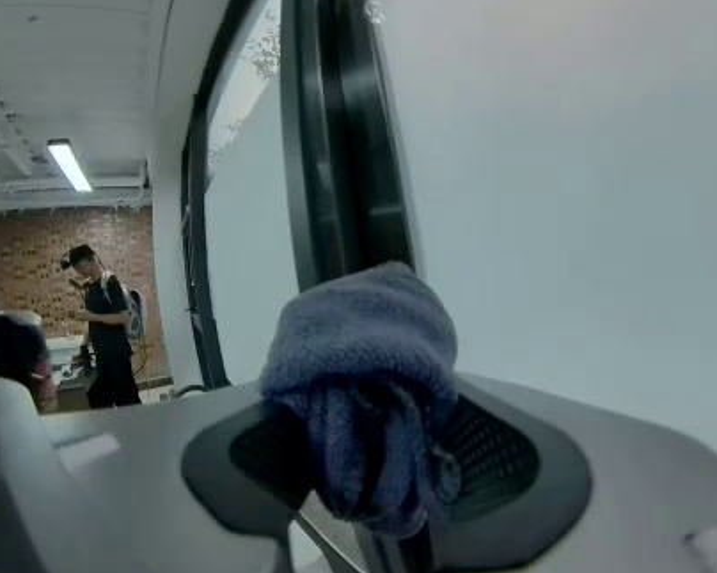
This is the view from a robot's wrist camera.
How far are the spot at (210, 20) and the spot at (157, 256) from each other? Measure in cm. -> 197.1 centimetres
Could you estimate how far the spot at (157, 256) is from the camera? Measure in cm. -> 217.7 centimetres
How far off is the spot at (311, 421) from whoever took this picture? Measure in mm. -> 84 millimetres
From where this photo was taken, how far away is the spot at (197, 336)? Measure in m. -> 2.298 metres
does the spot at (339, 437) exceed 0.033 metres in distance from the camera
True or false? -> True
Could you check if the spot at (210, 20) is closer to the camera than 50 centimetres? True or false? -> False
